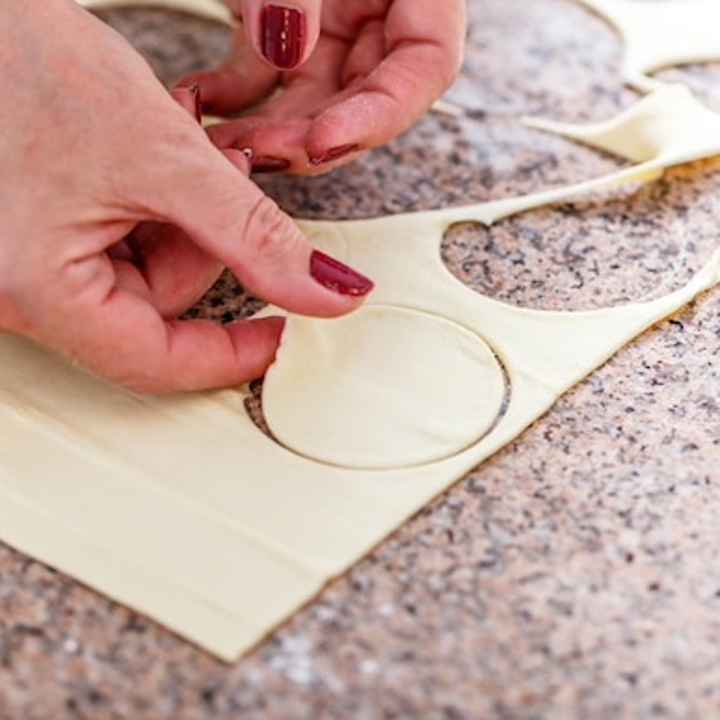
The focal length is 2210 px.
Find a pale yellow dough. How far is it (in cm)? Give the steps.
Position in the image: (382, 389)
Edges: (263, 393), (503, 386)
Size in the image = √((503 − 263)² + (393 − 386)²) = 240 px
Physical size ≈ 6.8 cm
Depth = focal length × physical size ÷ size in the image = 2210 × 6.8 ÷ 240 = 62.6 cm
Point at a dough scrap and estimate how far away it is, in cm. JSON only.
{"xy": [676, 133], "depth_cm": 73.4}
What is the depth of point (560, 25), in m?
0.817
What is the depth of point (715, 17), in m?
0.814
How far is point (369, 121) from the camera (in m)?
0.671
